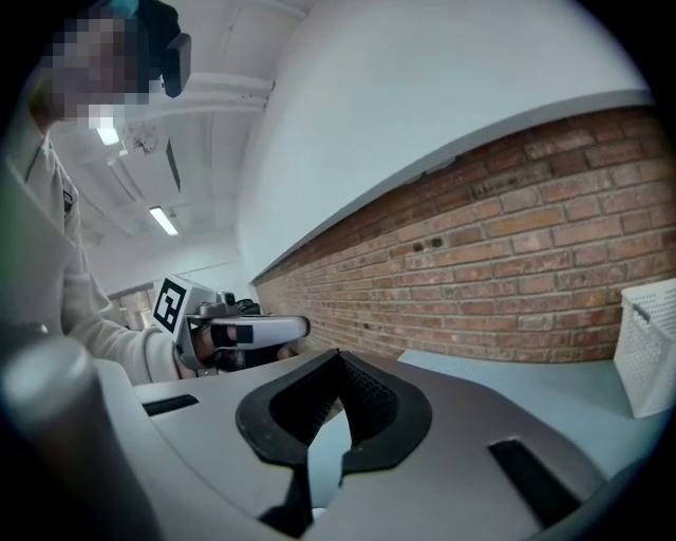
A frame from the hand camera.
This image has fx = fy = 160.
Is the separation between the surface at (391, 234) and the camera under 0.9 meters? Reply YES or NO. YES
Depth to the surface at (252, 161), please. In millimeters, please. 1398 millimeters
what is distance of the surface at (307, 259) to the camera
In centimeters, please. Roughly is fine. 121 centimeters
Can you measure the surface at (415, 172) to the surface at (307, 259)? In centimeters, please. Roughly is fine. 95 centimeters
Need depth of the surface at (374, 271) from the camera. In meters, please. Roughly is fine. 0.73 meters
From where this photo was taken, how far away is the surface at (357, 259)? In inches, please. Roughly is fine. 31 inches
